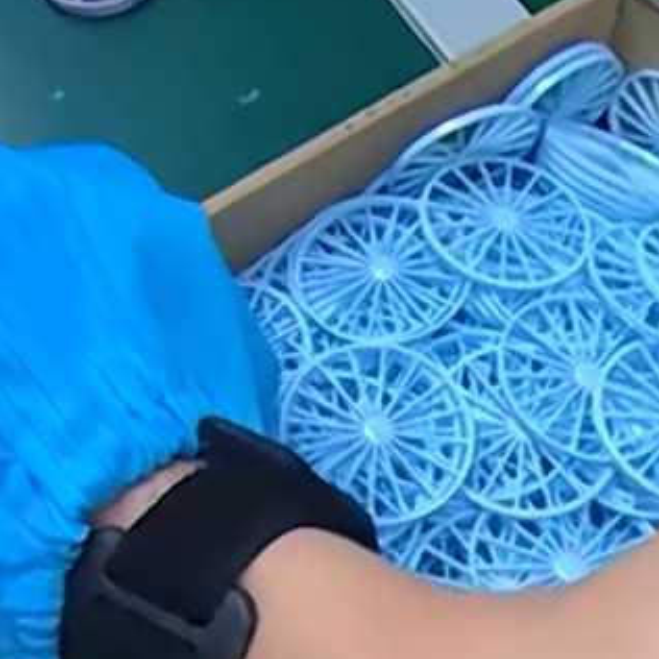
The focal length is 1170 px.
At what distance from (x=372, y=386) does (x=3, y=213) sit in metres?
0.143

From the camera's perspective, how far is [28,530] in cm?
19.2

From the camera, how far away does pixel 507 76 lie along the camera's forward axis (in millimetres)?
356

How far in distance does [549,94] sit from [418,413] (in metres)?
0.116

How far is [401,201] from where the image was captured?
1.164 ft

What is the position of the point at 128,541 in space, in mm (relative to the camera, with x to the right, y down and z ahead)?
(-33, 35, 196)

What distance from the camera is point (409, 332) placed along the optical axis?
1.107ft

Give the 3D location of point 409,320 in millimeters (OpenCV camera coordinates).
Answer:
(23, -3, 340)

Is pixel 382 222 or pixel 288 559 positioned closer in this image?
pixel 288 559

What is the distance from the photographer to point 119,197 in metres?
0.217

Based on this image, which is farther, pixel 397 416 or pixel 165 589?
pixel 397 416

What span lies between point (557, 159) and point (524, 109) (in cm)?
2.0

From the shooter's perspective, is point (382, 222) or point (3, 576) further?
point (382, 222)

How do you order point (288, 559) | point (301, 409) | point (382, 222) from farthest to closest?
point (382, 222) → point (301, 409) → point (288, 559)

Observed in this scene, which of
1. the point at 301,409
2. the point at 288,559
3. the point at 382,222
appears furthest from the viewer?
the point at 382,222

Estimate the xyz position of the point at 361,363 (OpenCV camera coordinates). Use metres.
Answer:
(0.009, 0.009, 0.328)

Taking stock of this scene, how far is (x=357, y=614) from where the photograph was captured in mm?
180

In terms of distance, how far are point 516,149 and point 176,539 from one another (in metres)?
0.213

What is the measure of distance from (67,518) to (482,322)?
0.176 m

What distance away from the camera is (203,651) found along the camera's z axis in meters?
0.185

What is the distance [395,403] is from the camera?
0.324m

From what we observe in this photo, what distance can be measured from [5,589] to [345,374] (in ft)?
0.482

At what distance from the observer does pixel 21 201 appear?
0.210m
